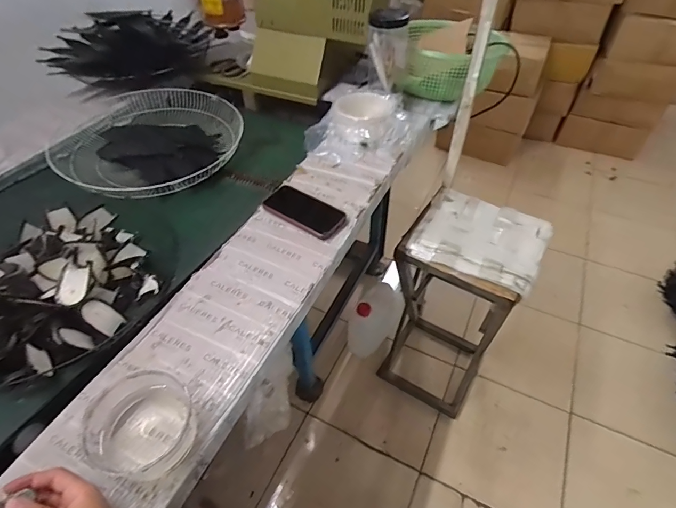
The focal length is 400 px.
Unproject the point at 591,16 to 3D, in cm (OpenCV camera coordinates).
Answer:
(123.0, -115.3, 194.1)

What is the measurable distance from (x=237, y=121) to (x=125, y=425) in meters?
0.756

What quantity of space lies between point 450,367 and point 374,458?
416 mm

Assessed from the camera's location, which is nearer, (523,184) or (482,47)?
(482,47)

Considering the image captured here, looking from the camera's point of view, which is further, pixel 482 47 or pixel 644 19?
pixel 644 19

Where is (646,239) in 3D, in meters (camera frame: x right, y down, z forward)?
(1.464, -0.067, 1.895)

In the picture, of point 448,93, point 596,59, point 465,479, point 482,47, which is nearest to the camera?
point 482,47

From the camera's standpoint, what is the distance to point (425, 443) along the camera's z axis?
1263 millimetres

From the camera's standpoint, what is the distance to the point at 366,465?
1.239 m

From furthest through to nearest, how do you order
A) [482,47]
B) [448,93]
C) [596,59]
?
[596,59] → [448,93] → [482,47]

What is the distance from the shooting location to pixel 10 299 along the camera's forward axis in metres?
0.592

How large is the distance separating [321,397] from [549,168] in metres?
1.795

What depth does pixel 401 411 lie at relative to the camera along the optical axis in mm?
1344

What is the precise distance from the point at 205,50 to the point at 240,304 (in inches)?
36.47

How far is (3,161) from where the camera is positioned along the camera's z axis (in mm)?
924

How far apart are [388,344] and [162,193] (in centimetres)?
93.2

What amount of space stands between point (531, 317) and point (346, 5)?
127.9 centimetres

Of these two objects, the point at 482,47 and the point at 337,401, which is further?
the point at 337,401

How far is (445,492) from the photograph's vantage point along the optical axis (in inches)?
45.95

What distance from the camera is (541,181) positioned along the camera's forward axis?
2.152 metres

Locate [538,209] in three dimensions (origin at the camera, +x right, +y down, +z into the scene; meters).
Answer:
(1.017, -0.225, 2.025)

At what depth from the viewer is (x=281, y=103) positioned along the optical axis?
1.647 m

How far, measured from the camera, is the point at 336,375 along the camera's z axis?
142.6cm
